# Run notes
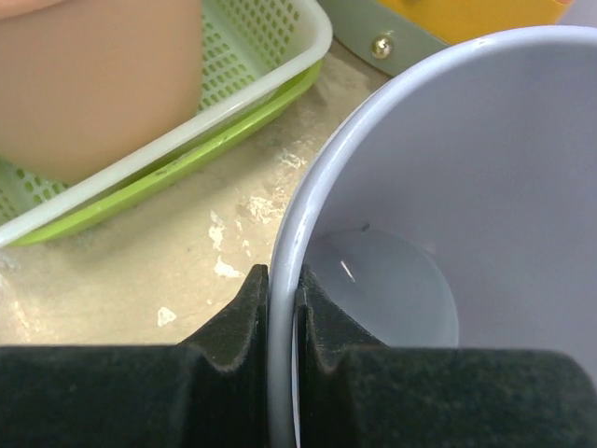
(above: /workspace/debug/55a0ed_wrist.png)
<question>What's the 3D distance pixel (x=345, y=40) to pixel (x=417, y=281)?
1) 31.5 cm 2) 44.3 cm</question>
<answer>1) 31.5 cm</answer>
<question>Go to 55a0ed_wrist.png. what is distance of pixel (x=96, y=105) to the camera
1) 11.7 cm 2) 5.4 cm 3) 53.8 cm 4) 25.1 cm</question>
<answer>4) 25.1 cm</answer>
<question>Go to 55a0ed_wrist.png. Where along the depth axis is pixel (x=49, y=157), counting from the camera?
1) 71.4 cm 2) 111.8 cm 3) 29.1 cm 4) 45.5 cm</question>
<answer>3) 29.1 cm</answer>
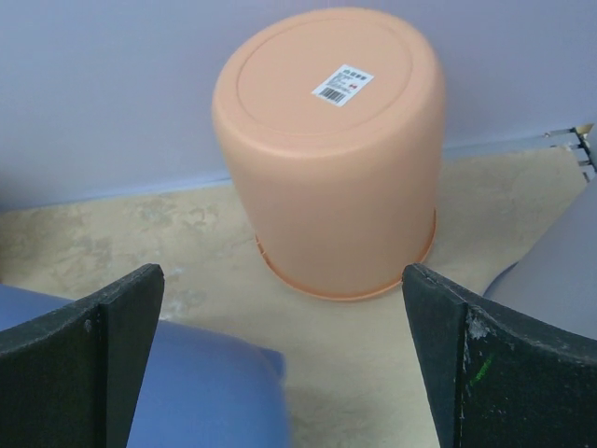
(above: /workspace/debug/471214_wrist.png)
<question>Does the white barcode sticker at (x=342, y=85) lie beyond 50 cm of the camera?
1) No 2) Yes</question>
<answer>1) No</answer>
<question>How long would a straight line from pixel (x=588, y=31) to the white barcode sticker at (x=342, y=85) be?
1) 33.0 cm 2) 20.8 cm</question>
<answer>1) 33.0 cm</answer>
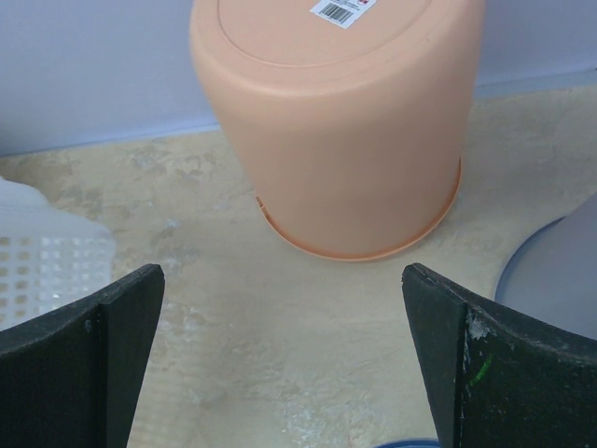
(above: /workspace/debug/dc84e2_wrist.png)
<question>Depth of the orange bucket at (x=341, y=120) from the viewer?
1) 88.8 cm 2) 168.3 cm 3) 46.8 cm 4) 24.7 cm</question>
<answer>4) 24.7 cm</answer>
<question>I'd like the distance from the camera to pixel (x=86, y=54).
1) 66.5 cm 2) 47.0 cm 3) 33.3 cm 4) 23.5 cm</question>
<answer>2) 47.0 cm</answer>
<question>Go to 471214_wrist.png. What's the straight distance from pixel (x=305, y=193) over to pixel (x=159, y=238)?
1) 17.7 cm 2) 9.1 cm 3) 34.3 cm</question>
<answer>3) 34.3 cm</answer>
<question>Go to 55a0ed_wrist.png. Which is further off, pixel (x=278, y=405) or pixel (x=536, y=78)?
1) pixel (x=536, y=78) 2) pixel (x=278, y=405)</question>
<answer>1) pixel (x=536, y=78)</answer>
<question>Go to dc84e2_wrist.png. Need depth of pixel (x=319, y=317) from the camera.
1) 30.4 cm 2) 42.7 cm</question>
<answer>2) 42.7 cm</answer>
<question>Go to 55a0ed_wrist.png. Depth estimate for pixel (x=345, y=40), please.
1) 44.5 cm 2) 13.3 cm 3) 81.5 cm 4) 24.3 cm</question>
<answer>1) 44.5 cm</answer>
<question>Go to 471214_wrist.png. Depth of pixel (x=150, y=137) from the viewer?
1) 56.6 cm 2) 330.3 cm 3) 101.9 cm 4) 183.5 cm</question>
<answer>1) 56.6 cm</answer>
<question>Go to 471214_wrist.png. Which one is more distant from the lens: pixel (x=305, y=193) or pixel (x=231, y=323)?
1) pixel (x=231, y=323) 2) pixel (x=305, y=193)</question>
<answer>1) pixel (x=231, y=323)</answer>
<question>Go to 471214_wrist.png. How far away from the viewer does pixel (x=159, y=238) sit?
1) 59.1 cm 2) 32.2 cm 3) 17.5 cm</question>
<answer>1) 59.1 cm</answer>
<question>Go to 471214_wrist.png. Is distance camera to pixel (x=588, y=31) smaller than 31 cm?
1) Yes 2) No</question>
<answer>2) No</answer>
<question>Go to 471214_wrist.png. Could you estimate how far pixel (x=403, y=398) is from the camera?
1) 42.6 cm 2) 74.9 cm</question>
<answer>1) 42.6 cm</answer>
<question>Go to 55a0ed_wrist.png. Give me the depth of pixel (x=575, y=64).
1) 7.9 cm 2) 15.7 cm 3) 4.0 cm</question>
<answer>2) 15.7 cm</answer>
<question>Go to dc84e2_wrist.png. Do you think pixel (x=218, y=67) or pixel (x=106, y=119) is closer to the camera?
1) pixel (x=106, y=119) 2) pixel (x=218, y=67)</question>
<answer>2) pixel (x=218, y=67)</answer>
